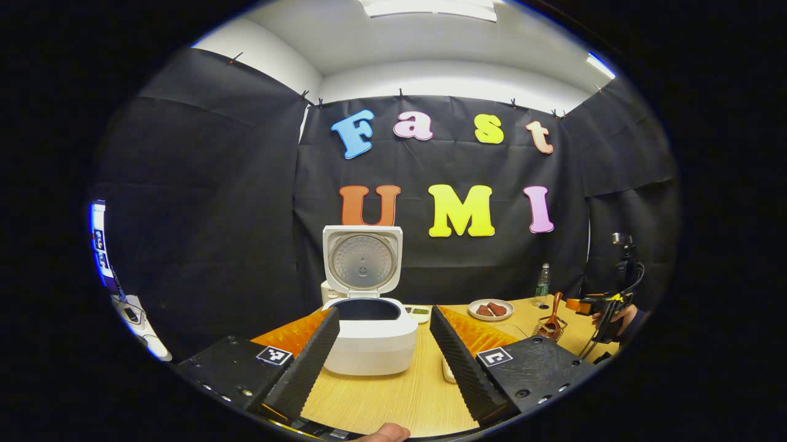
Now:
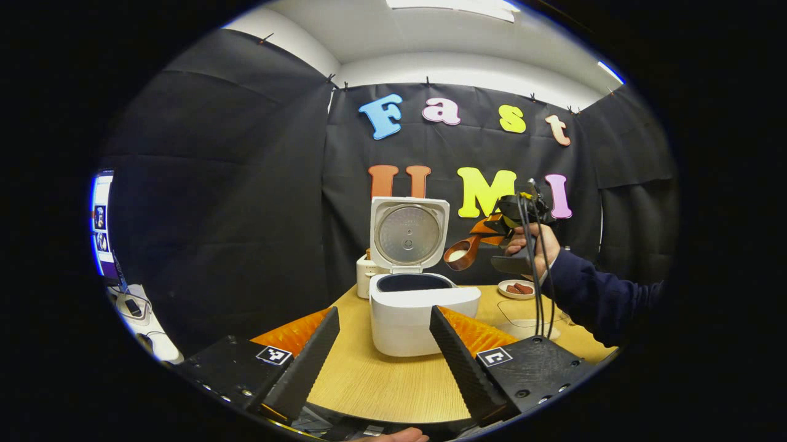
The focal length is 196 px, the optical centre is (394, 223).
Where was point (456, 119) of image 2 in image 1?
[428, 133]
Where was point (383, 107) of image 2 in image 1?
[355, 124]
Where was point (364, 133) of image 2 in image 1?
[336, 152]
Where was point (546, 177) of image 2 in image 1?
[525, 189]
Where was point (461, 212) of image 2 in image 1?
[432, 232]
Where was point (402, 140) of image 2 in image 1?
[373, 159]
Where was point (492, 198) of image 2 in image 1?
[465, 215]
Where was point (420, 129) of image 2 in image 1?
[391, 147]
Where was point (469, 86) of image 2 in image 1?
[444, 96]
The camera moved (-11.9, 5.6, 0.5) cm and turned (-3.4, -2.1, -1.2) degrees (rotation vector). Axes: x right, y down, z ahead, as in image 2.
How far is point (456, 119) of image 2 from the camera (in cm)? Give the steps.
Match in image 1: (428, 133)
Lens distortion: too large to triangulate
Depth by eye: about 96.8 cm
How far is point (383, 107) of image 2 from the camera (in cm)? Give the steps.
Match in image 1: (355, 124)
Lens distortion: too large to triangulate
Depth by eye: about 102.2 cm
